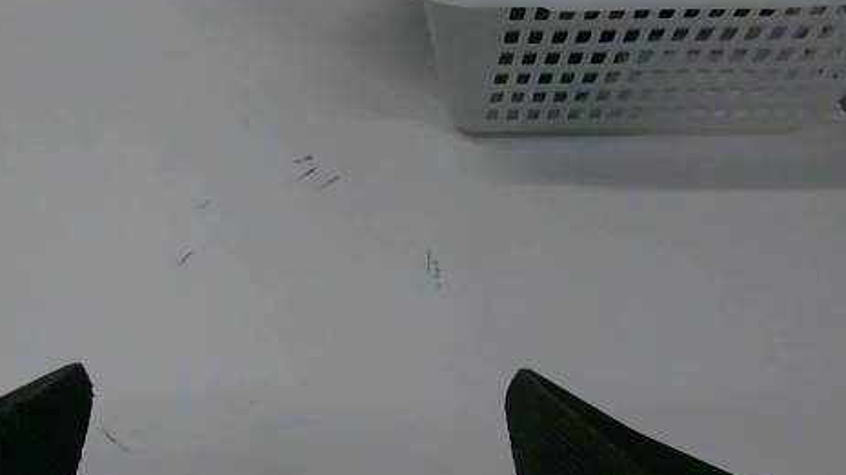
Which way is the basket at (644, 53) from the gripper, left or right?

right

